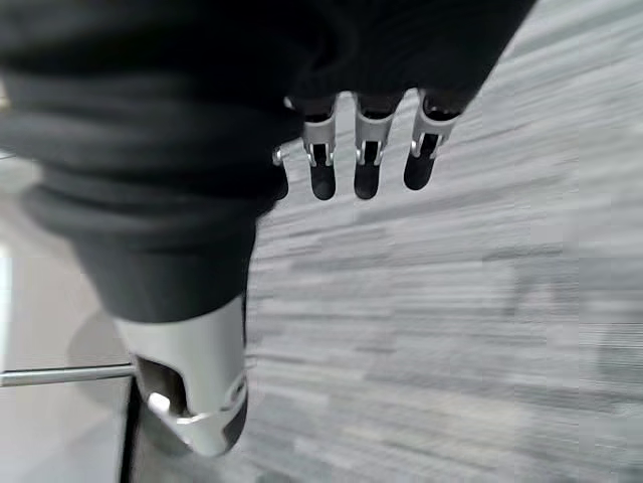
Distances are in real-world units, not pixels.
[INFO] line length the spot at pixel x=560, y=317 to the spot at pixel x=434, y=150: 50.5 cm
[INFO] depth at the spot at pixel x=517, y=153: 58.1 cm
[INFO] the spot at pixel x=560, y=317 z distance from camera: 51.0 cm
